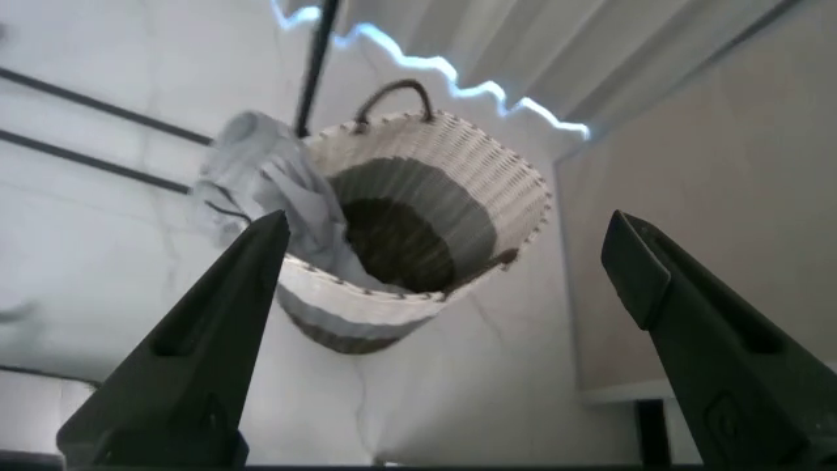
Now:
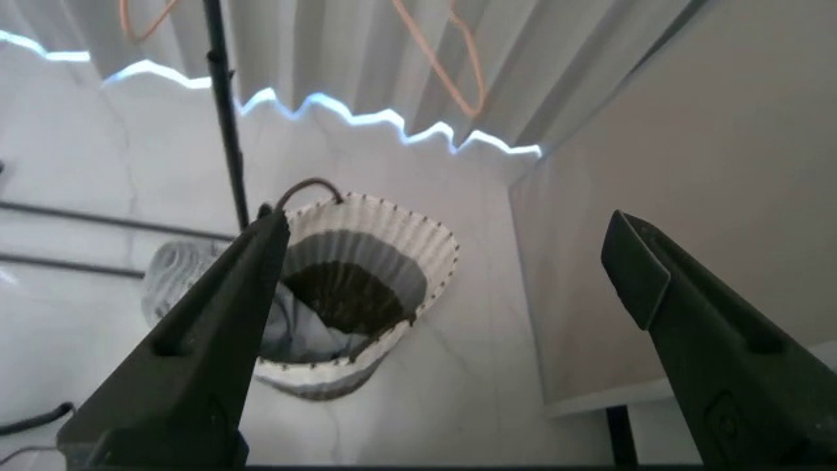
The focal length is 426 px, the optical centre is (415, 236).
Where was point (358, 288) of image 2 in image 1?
[404, 234]
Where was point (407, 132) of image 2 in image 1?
[459, 85]
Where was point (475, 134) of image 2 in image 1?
[525, 101]
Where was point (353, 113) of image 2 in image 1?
[405, 53]
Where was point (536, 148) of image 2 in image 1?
[584, 128]
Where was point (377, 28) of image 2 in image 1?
out of view
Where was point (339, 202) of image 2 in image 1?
[426, 119]
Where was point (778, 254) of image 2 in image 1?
out of view
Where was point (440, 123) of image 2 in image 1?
[490, 82]
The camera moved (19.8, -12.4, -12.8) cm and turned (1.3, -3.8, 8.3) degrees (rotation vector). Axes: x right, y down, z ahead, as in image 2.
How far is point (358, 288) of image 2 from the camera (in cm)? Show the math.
Same point in image 1: (404, 234)
Lens distortion: small
Without the rotation = (404, 234) rotated by (-1.3, 3.8, -8.3) degrees = (433, 243)
Parallax in x = 433 - 358 = 75 px
Pixels from centre = 433 - 415 = 18 px
Depth = (focal length * move right - pixels from centre * move ahead) / parallax = (426 * 19.8 - 18 * (-12.8)) / 75 = (8434.8 - (-230.4)) / 75 = 8665.2 / 75 = 115.5 cm
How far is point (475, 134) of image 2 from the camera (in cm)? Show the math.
Same point in image 1: (525, 101)
Lens distortion: small
Without the rotation = (525, 101) rotated by (-1.3, 3.8, -8.3) degrees = (534, 93)
Parallax in x = 534 - 475 = 59 px
Pixels from centre = 534 - 415 = 119 px
Depth = (focal length * move right - pixels from centre * move ahead) / parallax = (426 * 19.8 - 119 * (-12.8)) / 59 = (8434.8 - (-1523.2)) / 59 = 9958 / 59 = 168.8 cm
